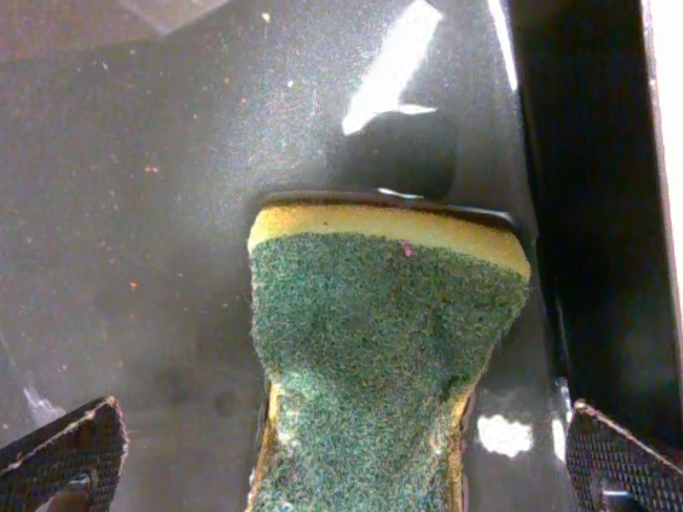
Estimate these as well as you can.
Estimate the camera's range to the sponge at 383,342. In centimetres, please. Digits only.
9.2
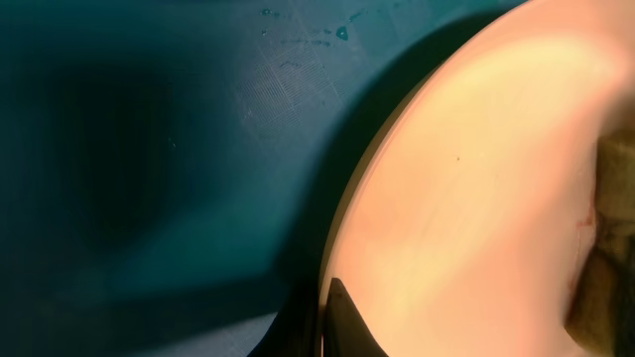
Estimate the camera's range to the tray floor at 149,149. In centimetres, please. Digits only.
7.6
